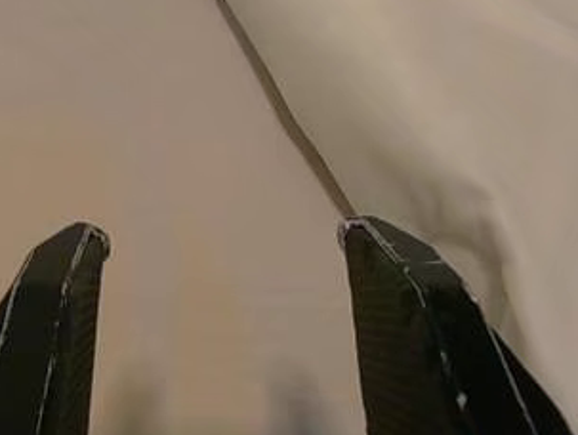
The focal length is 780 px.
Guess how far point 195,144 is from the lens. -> 27.3 centimeters.
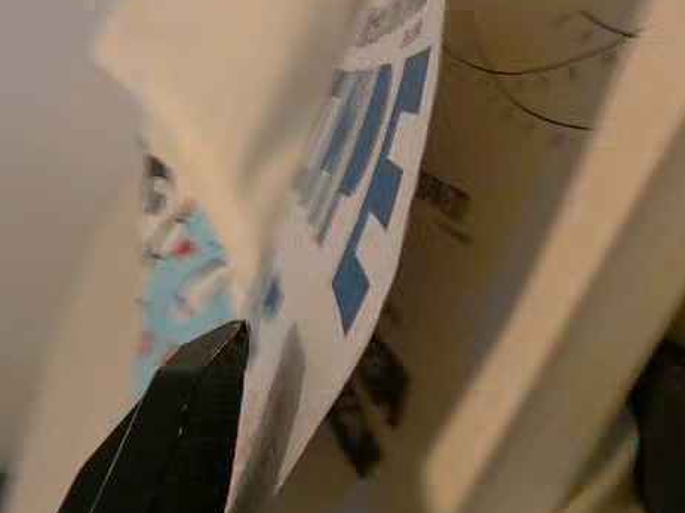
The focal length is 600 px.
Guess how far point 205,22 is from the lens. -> 21.9 centimeters.
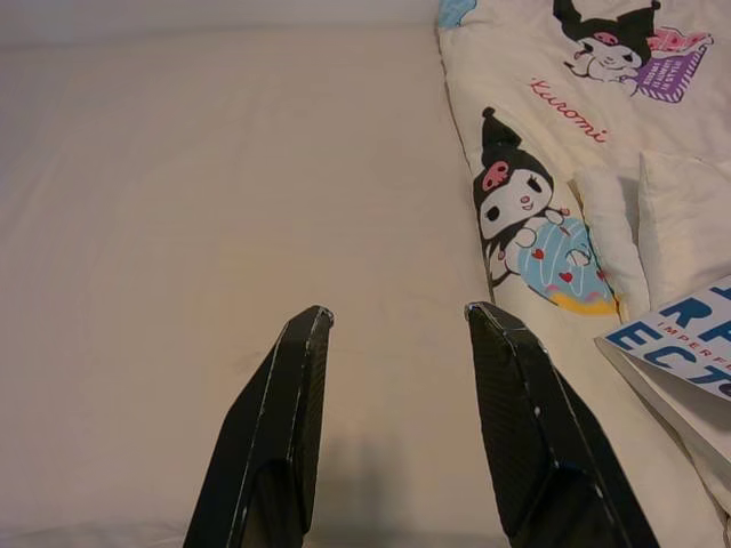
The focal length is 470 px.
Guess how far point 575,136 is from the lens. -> 61.5 centimeters.
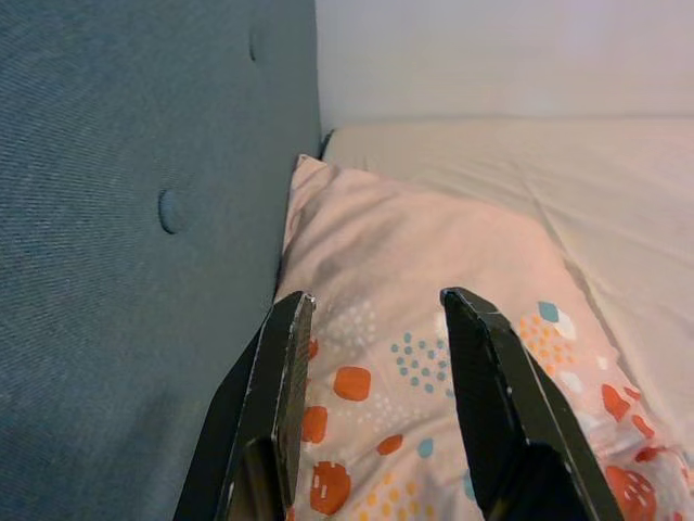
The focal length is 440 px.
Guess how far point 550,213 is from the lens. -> 72.7 centimeters.
